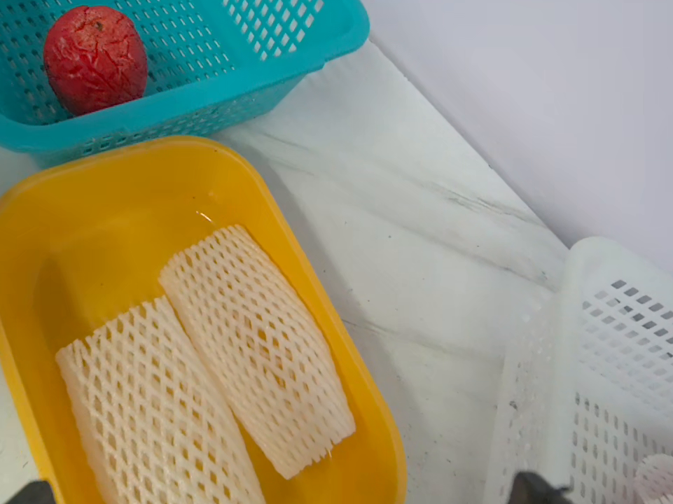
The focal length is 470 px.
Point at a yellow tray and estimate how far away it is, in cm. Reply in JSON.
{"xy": [82, 233], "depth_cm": 30.9}
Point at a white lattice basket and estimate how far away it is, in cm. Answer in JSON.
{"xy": [638, 376], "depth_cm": 35.4}
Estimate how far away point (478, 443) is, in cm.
34.5
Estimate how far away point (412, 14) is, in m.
0.481
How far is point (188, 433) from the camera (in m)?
0.235
